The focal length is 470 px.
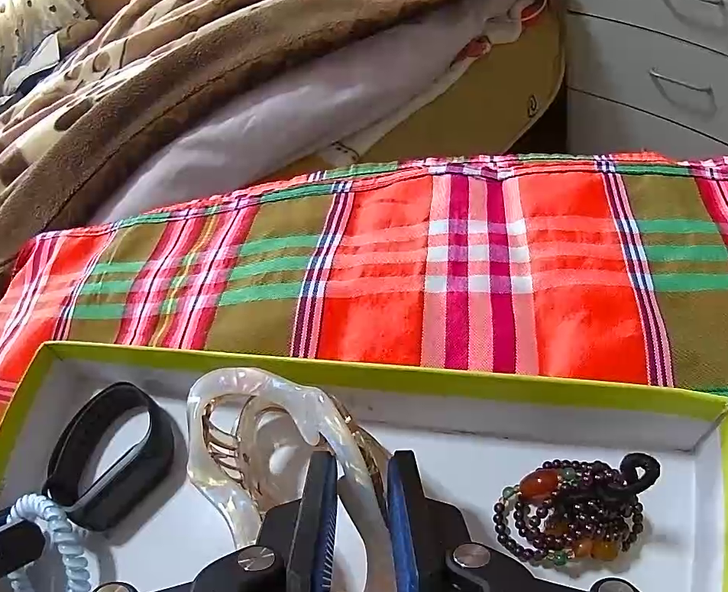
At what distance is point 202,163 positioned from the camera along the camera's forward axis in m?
0.414

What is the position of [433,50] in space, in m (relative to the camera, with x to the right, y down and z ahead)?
(0.081, -0.290, 0.494)

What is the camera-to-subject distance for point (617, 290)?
0.538ft

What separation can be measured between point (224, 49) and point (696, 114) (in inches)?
25.48

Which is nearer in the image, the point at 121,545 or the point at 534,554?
the point at 534,554

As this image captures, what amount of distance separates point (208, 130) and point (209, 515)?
14.45 inches

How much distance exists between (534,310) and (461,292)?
2.9cm

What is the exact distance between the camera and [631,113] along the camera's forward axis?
626 mm

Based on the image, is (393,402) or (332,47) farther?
(332,47)

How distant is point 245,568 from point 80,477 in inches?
5.98

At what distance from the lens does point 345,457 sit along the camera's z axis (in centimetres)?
11.0

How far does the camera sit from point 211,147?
16.31 inches

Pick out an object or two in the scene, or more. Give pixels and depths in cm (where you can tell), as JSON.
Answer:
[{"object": "dark beaded bracelet", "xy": [577, 510]}, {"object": "plaid cloth", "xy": [514, 262], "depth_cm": 18.4}]

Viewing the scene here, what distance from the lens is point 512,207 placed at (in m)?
0.202

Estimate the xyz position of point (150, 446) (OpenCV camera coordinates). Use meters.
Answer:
(-0.080, 0.055, 0.156)

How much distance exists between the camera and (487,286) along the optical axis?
17.9cm

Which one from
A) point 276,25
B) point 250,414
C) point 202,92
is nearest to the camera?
point 250,414

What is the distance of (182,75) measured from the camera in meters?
0.432
